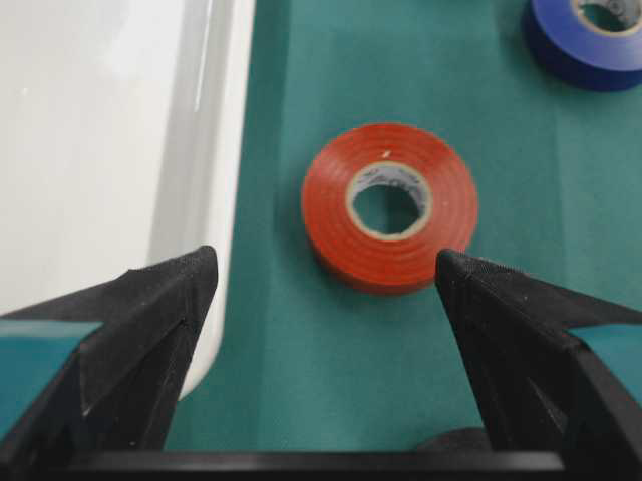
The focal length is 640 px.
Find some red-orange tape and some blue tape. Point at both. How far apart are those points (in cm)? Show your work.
Red-orange tape: pixel (379, 154), depth ≈ 27.6 cm
Blue tape: pixel (592, 59), depth ≈ 29.7 cm
Gap across the image ≈ 11.2 cm
Depth gap = 29.7 - 27.6 = 2.1 cm
Total distance = sqrt(gap across the image^2 + depth gap^2) = sqrt(11.2^2 + 2.1^2) = 11.4 cm
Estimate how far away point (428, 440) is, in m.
0.249
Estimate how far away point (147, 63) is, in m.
0.310
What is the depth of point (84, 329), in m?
0.102
